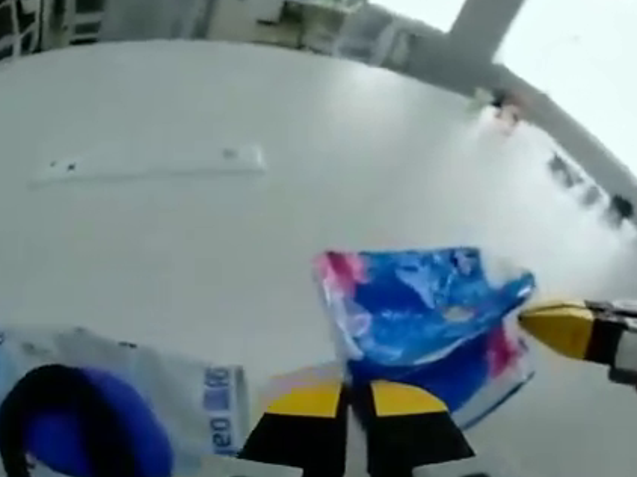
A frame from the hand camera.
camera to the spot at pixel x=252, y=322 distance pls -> The camera is 0.235 m from the spot at pixel x=252, y=322.
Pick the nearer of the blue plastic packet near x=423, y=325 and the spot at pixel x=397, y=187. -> The blue plastic packet near x=423, y=325 is in front.
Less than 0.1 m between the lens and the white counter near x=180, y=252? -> no
